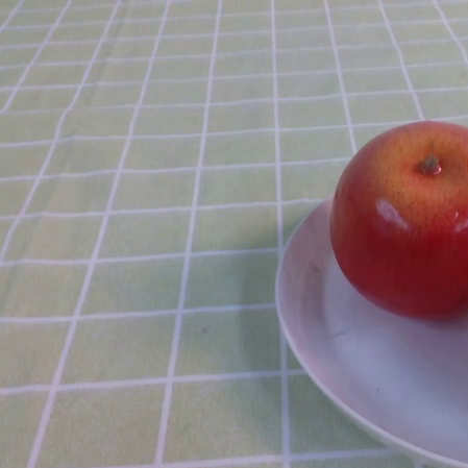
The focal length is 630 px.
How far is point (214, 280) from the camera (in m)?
0.312
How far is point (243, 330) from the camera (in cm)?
28.7
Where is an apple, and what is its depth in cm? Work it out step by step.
Position in the image: (427, 216)
Endpoints: (403, 315), (451, 123)
Size in the image = √((451 - 403)² + (315 - 123)²) = 198 px
Actual size ≈ 8.0 cm
Depth = focal length · actual size / size in the image = 630 · 8.0 / 198 = 25.5 cm
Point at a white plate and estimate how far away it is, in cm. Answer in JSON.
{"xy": [414, 380], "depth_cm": 25.8}
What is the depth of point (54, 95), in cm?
46.6
